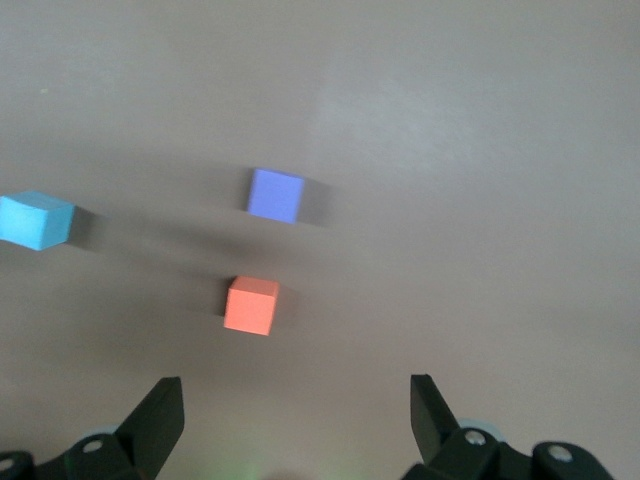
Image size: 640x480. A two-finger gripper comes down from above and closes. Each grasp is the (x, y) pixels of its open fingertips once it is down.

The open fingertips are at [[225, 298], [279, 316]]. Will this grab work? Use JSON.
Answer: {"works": true}

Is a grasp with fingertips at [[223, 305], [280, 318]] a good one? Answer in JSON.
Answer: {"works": true}

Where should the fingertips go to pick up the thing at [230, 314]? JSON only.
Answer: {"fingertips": [[224, 298], [281, 308]]}

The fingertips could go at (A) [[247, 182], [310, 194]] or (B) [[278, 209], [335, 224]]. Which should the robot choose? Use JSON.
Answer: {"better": "A", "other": "finger_hits_object"}

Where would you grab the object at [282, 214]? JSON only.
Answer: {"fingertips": [[248, 186], [306, 199]]}

